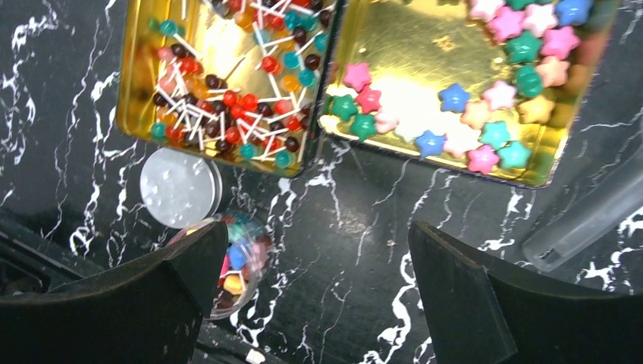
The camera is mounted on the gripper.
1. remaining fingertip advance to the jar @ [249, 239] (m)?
Roughly 0.065 m ahead of the tips.
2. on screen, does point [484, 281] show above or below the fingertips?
Point [484, 281] appears below the fingertips in the photo.
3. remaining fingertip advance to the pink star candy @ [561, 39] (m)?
Roughly 0.150 m ahead of the tips.
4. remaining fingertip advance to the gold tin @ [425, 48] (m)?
Roughly 0.176 m ahead of the tips.
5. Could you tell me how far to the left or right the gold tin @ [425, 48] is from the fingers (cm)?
8.9 cm right.
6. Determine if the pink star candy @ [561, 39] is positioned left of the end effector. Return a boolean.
false
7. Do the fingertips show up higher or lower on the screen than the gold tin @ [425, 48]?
In the photo, the fingertips appear lower than the gold tin @ [425, 48].
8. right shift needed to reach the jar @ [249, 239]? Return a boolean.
false
